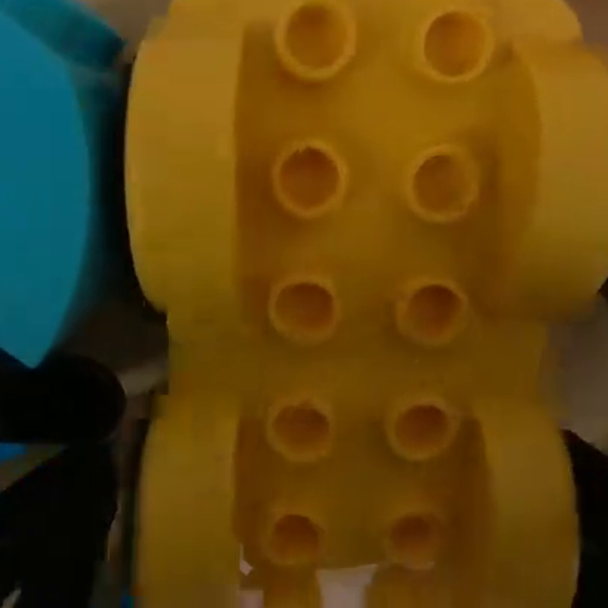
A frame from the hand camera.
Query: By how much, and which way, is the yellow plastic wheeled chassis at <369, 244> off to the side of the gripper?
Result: right 0.5 cm
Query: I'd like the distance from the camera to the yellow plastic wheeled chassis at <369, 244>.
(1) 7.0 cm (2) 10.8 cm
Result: 1
